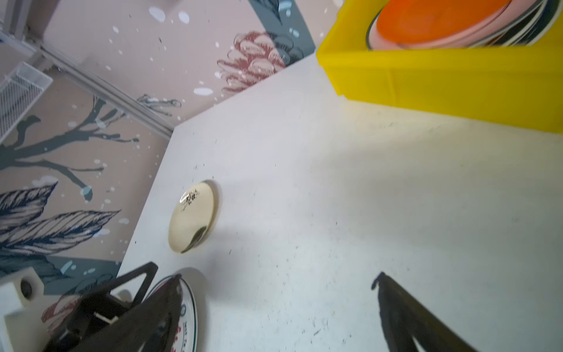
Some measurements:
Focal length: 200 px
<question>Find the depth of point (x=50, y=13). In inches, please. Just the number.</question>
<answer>18.6</answer>
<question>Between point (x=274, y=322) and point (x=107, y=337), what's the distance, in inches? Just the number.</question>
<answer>10.0</answer>
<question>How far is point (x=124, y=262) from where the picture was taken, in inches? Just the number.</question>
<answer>22.2</answer>
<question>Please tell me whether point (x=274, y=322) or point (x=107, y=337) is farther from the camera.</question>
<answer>point (x=274, y=322)</answer>
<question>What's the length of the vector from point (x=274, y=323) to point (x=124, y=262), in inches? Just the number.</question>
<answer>20.9</answer>
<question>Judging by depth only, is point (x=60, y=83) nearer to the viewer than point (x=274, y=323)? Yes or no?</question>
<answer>no</answer>
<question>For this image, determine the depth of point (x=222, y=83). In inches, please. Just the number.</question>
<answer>23.4</answer>
